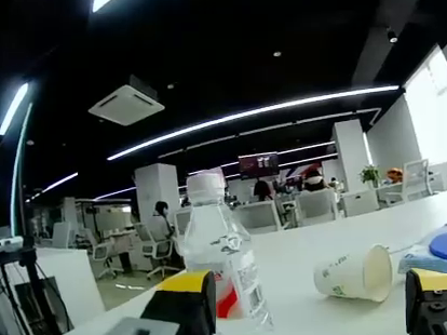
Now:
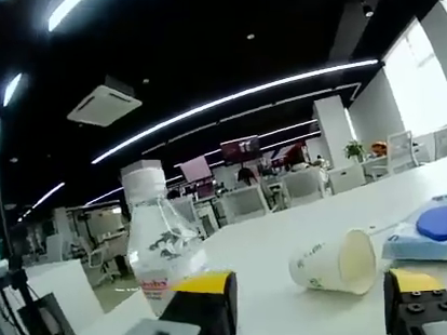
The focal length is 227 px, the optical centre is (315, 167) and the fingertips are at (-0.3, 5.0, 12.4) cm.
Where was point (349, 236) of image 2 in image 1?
[373, 250]
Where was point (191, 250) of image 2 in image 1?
[243, 249]
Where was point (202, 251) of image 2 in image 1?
[250, 251]
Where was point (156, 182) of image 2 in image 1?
[216, 186]
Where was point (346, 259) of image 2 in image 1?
[369, 269]
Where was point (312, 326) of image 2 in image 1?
[333, 329]
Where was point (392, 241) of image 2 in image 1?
[408, 258]
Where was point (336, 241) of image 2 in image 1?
[360, 254]
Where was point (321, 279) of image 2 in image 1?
[343, 287]
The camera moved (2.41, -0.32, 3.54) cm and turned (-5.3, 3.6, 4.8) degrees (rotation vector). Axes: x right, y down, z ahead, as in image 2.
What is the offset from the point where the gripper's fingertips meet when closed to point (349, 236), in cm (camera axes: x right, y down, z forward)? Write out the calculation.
Match in image 1: (373, 250)
Lens distortion: too large to triangulate
Depth by eye ≈ 23.7 cm
Right of the camera ≈ 3.7 cm
Down from the camera ≈ 7.5 cm
Offset = (right, down, depth) − fingertips = (3.7, 7.5, 23.7) − (-0.3, 5.0, 12.4) = (4.0, 2.5, 11.3) cm
If I closed now, would that point be between the fingertips? no
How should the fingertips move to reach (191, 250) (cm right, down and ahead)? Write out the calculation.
Match in image 1: (243, 249)
Lens distortion: too large to triangulate
Depth by eye ≈ 13.0 cm
Right of the camera ≈ -8.4 cm
Down from the camera ≈ 5.6 cm
Offset = (right, down, depth) − fingertips = (-8.4, 5.6, 13.0) − (-0.3, 5.0, 12.4) = (-8.1, 0.6, 0.6) cm
If I closed now, would that point be between the fingertips? no
